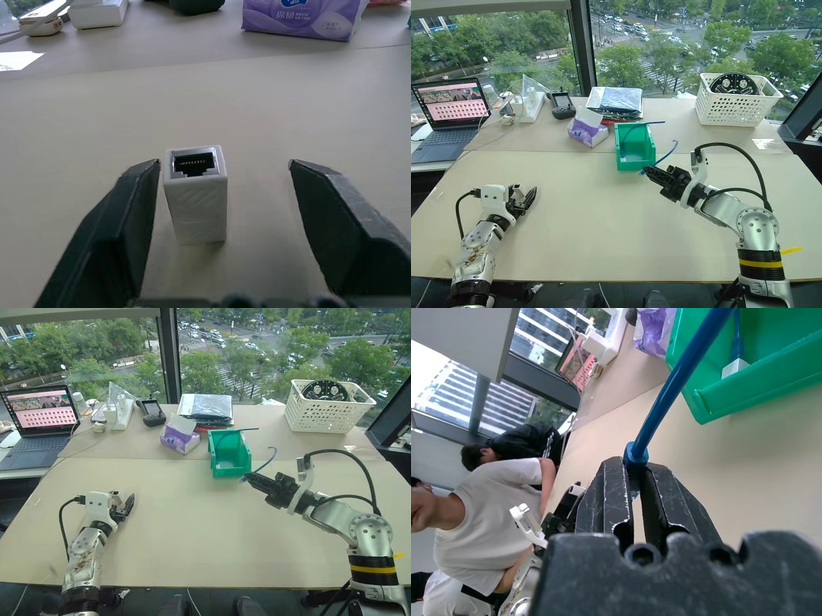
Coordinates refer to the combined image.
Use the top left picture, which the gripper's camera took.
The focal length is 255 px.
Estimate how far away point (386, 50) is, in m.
0.220
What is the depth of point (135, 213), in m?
0.067
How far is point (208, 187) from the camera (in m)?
0.090
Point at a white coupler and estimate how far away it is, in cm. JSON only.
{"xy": [195, 192], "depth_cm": 9.2}
